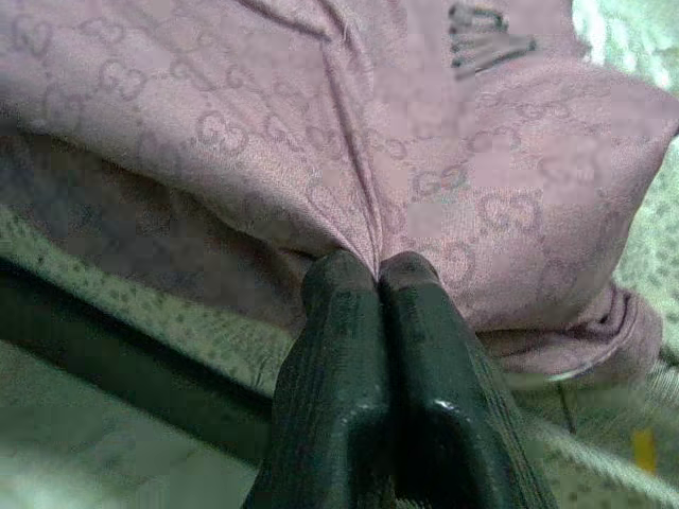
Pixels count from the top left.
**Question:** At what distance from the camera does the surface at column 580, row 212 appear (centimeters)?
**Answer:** The surface at column 580, row 212 sits about 12.4 centimeters away.

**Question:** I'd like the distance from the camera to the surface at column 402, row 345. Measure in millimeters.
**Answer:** Looks like 65 millimeters.

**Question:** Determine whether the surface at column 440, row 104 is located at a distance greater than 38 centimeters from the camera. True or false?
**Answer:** false

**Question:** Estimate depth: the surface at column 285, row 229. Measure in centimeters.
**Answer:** Approximately 10.1 centimeters.

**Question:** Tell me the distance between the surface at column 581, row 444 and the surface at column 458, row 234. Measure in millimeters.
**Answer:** Best guess: 191 millimeters.

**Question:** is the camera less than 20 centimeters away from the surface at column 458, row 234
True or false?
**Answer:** true

